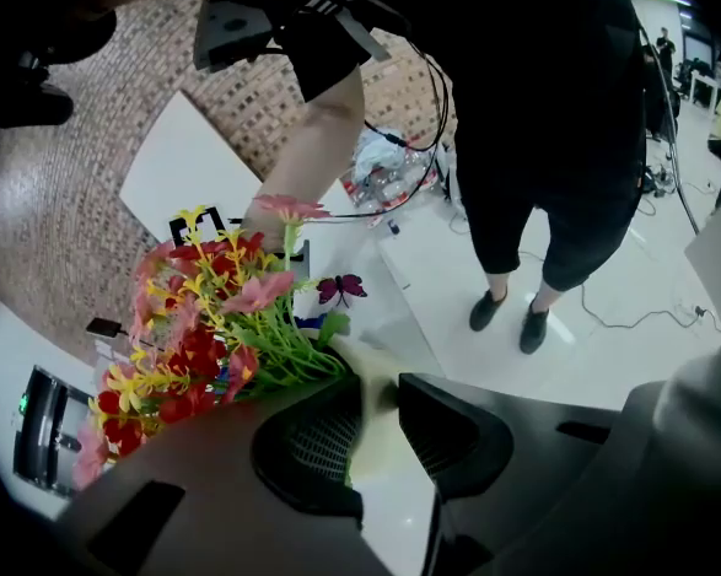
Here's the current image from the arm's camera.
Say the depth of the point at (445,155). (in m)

Roughly 1.048 m from the viewpoint.

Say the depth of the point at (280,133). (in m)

Roughly 0.957 m from the viewpoint.

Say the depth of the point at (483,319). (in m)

Roughly 0.642 m from the viewpoint.

